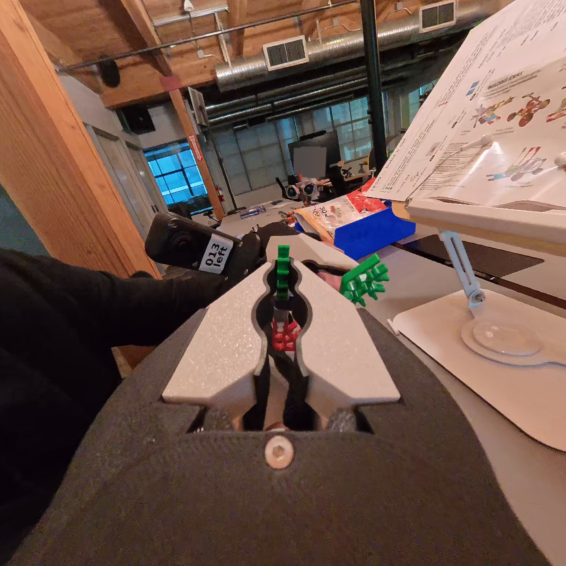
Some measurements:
**In this photo, does the spot at (18, 380) lie less than 4.9 inches from the point the shot was taken from?**
no

**Would you say the spot at (375, 69) is behind the spot at (446, 324), depth-wise, from the camera's view?**
yes

**Is it the spot at (0, 200) or the spot at (111, 354) that's closer to the camera? Tell me briefly.**
The spot at (111, 354), by the look of it.

